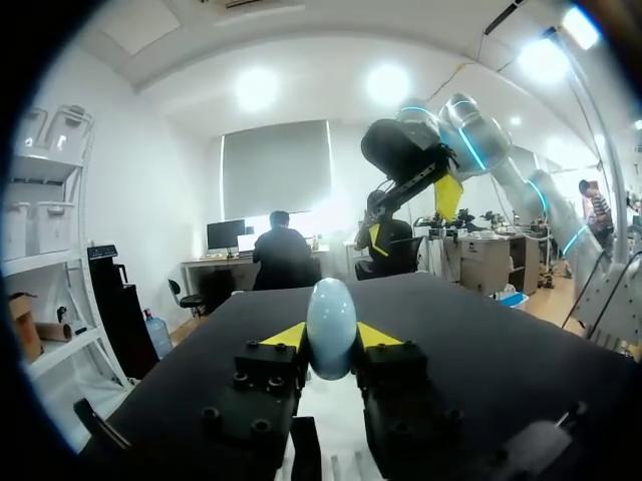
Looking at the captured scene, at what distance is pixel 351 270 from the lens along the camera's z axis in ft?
8.782

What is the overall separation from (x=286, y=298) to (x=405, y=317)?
34.7cm

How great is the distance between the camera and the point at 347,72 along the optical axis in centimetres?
157.9

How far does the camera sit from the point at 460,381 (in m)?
0.171

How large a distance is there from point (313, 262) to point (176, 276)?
157.3cm

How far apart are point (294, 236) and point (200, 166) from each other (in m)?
1.909

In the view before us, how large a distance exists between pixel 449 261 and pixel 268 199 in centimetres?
229.4

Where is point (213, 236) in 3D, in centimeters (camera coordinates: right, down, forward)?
(-149.3, -10.5, 239.6)

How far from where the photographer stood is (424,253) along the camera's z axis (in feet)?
8.511

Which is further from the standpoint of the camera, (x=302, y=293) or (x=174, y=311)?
(x=174, y=311)

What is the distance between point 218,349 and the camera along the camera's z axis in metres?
0.302

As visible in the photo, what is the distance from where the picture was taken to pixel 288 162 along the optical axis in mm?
2614

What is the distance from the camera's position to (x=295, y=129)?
2590mm

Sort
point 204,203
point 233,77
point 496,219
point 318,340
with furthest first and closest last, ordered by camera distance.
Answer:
point 204,203 > point 496,219 > point 233,77 > point 318,340

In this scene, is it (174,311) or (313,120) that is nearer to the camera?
(174,311)

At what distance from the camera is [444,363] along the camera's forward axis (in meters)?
0.215

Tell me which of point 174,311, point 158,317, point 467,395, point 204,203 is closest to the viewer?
point 467,395

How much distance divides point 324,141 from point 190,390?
9.579 ft

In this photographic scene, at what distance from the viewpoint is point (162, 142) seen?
5.158 ft

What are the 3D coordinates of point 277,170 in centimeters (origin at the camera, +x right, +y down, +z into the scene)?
(-70.2, -98.4, 261.3)

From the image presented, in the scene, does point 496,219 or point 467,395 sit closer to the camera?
point 467,395

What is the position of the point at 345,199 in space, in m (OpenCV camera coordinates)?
(0.195, -0.585, 2.683)

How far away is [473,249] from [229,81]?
2.752 meters
